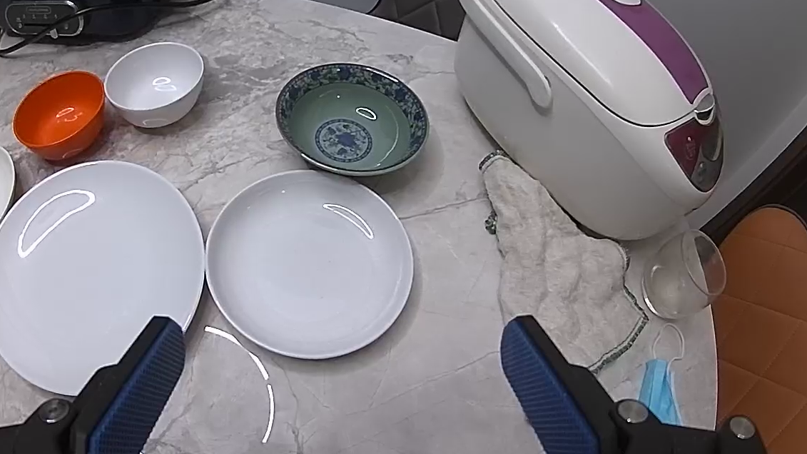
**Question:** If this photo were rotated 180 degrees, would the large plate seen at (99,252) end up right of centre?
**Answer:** yes

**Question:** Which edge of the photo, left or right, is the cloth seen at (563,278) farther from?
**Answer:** left

